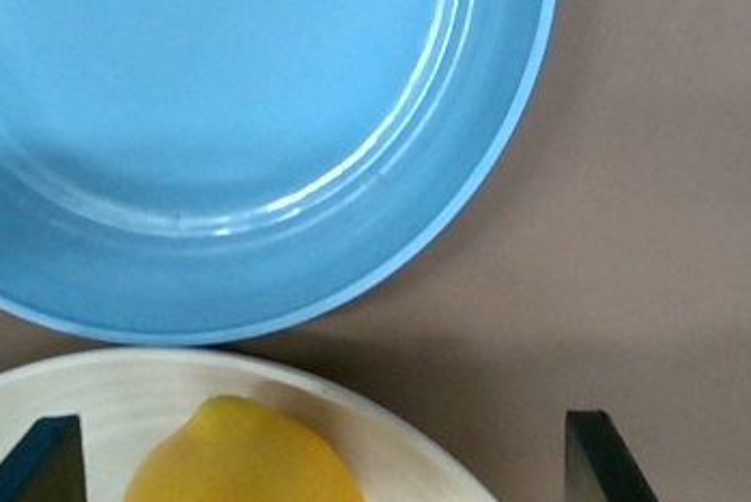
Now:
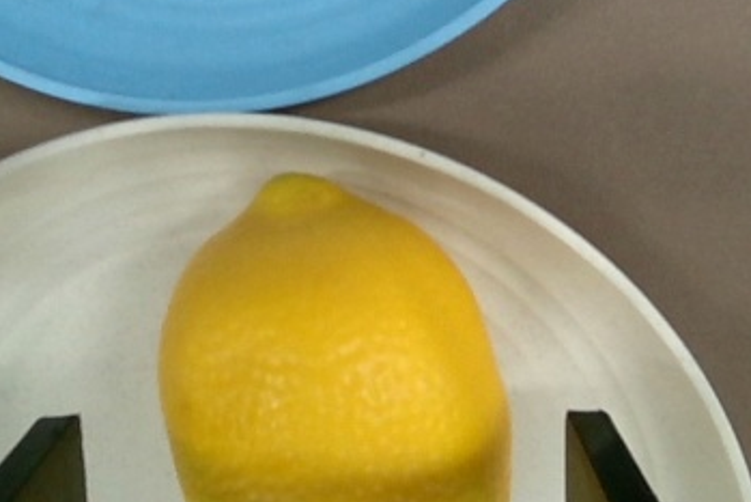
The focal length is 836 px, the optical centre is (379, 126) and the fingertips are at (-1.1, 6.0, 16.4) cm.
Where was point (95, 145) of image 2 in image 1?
[67, 365]
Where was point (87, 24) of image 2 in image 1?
[70, 252]
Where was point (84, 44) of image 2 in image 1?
[66, 271]
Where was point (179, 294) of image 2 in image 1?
[126, 499]
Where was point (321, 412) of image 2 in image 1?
out of view
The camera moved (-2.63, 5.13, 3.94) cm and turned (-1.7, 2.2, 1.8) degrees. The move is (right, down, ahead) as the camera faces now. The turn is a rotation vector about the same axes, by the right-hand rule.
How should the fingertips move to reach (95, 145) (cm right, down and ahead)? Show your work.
Match in image 1: (67, 365)
Lens distortion: small
Corrected for the turn = (67, 365) rotated by (1.7, -2.2, -1.8) degrees = (40, 352)
Shift in y = 352 − 145 = 207 px
Pixels from centre = 352 − 126 = 226 px
Depth = (focal length × move down − pixels from centre × move ahead) / shift = (836 × 5.13 − 226 × 3.94) / 207 = (4288.68 − 890.44) / 207 = 3398.24 / 207 = 16.4 cm
Right of the camera = (x − centre x) × depth / focal length = (95 − 379) × 16.4 / 836 = -5.6 cm
Down from the camera = (y − centre y) × depth / focal length = (145 − 126) × 16.4 / 836 = 0.4 cm
Offset = (right, down, depth) − fingertips = (-5.6, 0.4, 16.4) − (-1.1, 6.0, 16.4) = (-4.5, -5.6, 0.0) cm
If I closed now, would that point be between the fingertips? no
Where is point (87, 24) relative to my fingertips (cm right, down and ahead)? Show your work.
Match in image 1: (70, 252)
Lens distortion: small
Corrected for the turn = (70, 252) rotated by (1.7, -2.2, -1.8) degrees = (38, 239)
Shift in y = 239 − 24 = 215 px
Pixels from centre = 239 − 126 = 113 px
Depth = (focal length × move down − pixels from centre × move ahead) / shift = (836 × 5.13 − 113 × 3.94) / 215 = (4288.68 − 445.22) / 215 = 3843.46 / 215 = 17.9 cm
Right of the camera = (x − centre x) × depth / focal length = (87 − 379) × 17.9 / 836 = -6.3 cm
Down from the camera = (y − centre y) × depth / focal length = (24 − 126) × 17.9 / 836 = -2.2 cm
Offset = (right, down, depth) − fingertips = (-6.3, -2.2, 17.9) − (-1.1, 6.0, 16.4) = (-5.2, -8.2, 1.5) cm
If I closed now, would that point be between the fingertips? no
